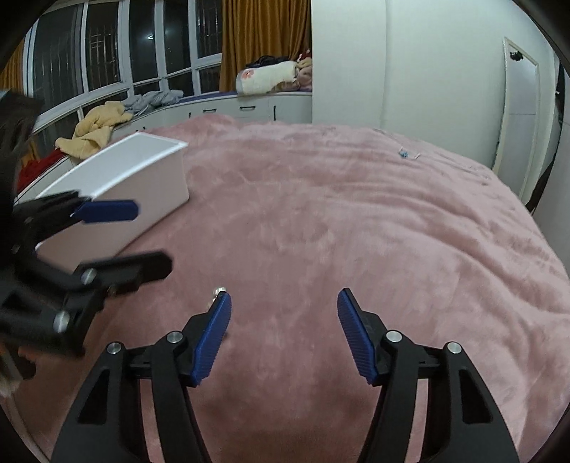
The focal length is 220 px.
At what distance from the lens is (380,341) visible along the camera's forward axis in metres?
0.070

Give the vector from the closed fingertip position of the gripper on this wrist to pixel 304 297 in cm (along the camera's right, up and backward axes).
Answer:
(1.8, -2.2, -7.6)

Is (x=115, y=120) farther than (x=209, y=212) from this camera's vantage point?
Yes

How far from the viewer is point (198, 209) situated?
0.312 metres

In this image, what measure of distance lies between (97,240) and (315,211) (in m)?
0.299

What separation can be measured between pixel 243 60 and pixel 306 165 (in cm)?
189.3

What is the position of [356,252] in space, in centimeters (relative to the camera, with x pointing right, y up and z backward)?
(8.2, -1.8, -24.3)

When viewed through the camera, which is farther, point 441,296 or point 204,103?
point 204,103

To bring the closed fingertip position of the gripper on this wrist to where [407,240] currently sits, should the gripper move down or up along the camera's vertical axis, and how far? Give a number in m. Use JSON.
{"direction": "up", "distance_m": 0.031}

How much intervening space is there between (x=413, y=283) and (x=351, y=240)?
3.60 inches

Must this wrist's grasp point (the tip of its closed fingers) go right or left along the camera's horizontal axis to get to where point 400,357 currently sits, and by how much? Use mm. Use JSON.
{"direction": "right", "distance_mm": 38}

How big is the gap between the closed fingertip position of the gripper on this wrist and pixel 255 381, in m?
0.086

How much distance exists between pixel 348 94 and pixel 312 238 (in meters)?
1.054

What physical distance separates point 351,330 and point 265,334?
0.114m

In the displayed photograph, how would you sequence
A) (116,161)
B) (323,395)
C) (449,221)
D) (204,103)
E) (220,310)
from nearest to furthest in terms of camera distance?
(220,310), (323,395), (449,221), (116,161), (204,103)

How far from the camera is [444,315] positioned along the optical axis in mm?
168

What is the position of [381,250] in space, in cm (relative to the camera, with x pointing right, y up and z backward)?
(11.4, -1.6, -24.3)

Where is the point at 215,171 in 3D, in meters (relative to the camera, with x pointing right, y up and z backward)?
(-0.136, 0.127, -0.398)

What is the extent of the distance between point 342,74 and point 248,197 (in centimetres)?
101.0

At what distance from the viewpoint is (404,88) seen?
0.827 meters

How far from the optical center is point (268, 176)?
0.378 meters

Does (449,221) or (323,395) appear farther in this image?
(449,221)

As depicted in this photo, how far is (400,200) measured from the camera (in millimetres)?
314

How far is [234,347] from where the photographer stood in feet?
0.560

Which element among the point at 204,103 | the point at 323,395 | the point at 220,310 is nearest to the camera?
the point at 220,310

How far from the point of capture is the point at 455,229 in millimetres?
256

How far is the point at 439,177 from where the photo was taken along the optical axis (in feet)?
1.198
